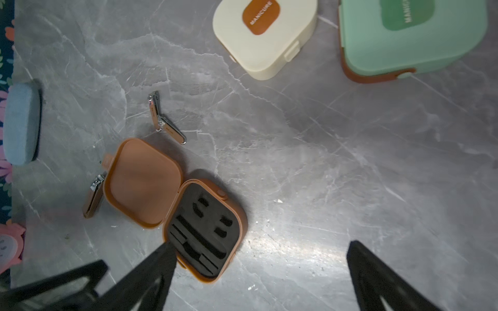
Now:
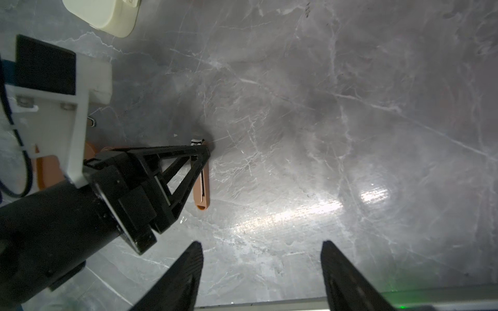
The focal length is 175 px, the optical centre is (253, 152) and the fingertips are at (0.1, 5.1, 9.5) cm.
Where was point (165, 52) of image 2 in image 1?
[302, 118]
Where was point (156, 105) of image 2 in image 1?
[268, 161]
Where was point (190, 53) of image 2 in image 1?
[333, 133]
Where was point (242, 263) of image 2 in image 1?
out of view
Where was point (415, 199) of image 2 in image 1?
out of view
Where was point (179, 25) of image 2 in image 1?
[332, 100]
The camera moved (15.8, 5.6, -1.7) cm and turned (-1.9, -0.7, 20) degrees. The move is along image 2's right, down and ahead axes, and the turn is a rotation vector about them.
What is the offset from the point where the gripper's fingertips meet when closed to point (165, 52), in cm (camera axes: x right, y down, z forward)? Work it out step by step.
Match in image 1: (302, 118)
Lens distortion: small
Without the rotation = (302, 118) rotated by (1.9, 0.7, -20) degrees = (289, 97)
Parallax in x = 289 - 165 = 124 px
Pixels from centre = 289 - 253 = 36 px
Depth = (focal length * move right - pixels from centre * move ahead) / parallax = (175 * 15.8 - 36 * (-1.7)) / 124 = (2765 - (-61.2)) / 124 = 2826.2 / 124 = 22.8 cm
Right of the camera ≈ -11.5 cm
Down from the camera ≈ -12.2 cm
Offset = (right, down, depth) - fingertips = (-11.5, -12.2, 22.8) - (0.1, 5.1, 9.5) = (-11.6, -17.3, 13.3) cm
If I closed now, would that point be between the fingertips? no
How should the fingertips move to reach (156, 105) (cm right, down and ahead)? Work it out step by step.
Match in image 1: (268, 161)
Lens distortion: small
Without the rotation = (268, 161) rotated by (1.9, 0.7, -20) degrees = (271, 149)
Parallax in x = 271 - 156 = 115 px
Pixels from centre = 271 - 253 = 18 px
Depth = (focal length * move right - pixels from centre * move ahead) / parallax = (175 * 15.8 - 18 * (-1.7)) / 115 = (2765 - (-30.6)) / 115 = 2795.6 / 115 = 24.3 cm
Right of the camera ≈ -13.6 cm
Down from the camera ≈ -6.1 cm
Offset = (right, down, depth) - fingertips = (-13.6, -6.1, 24.3) - (0.1, 5.1, 9.5) = (-13.7, -11.2, 14.8) cm
If I closed now, would that point be between the fingertips? no
